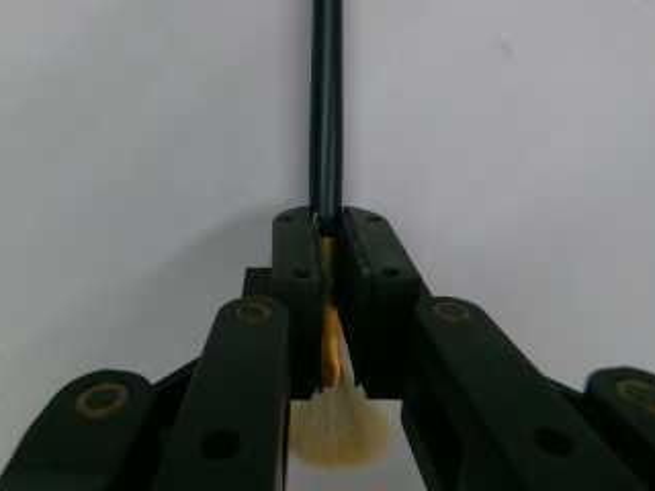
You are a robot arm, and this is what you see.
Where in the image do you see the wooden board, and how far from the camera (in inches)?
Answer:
no wooden board in view
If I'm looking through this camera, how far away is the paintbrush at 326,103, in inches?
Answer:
4.2
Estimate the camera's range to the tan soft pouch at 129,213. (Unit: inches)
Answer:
no tan soft pouch in this image
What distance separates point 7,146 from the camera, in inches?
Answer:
4.0
